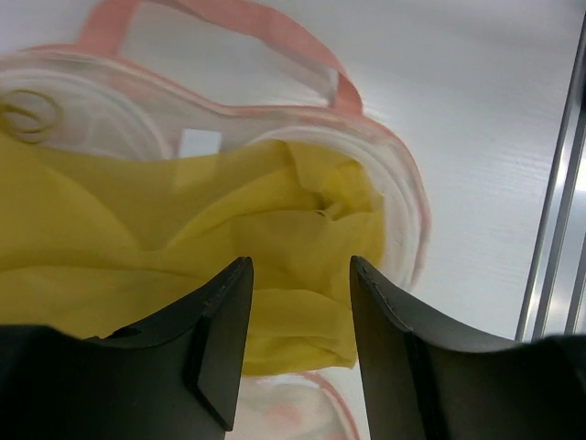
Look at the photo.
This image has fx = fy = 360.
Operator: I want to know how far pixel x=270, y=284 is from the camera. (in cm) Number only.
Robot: 20.6
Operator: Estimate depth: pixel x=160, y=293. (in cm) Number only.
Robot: 19.7
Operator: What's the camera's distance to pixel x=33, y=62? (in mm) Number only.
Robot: 198
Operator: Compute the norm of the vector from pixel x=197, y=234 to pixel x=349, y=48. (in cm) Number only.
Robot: 16.8
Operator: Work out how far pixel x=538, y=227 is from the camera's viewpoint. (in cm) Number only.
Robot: 28.9
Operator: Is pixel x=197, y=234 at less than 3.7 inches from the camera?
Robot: No
